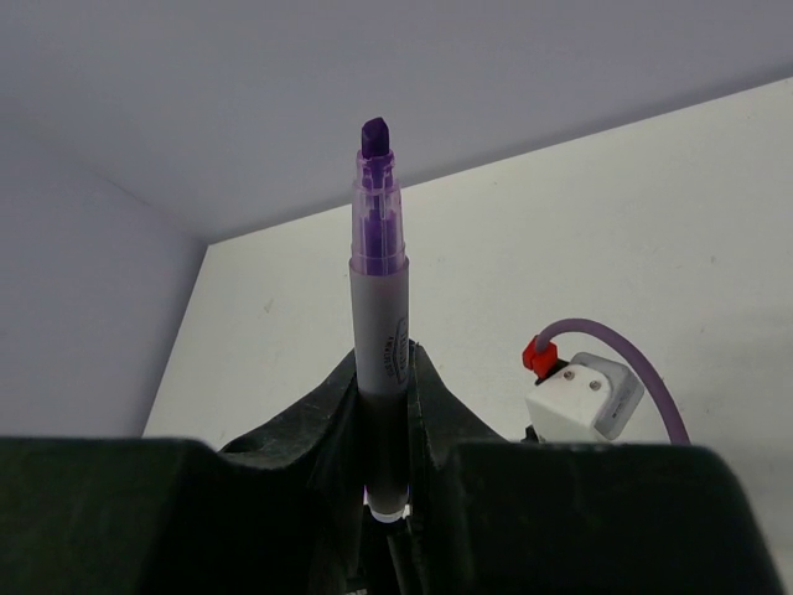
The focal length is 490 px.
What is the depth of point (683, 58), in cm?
52.1
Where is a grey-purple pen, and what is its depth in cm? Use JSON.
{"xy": [378, 263], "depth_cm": 9.0}
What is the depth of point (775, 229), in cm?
45.4
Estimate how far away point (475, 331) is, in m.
0.58
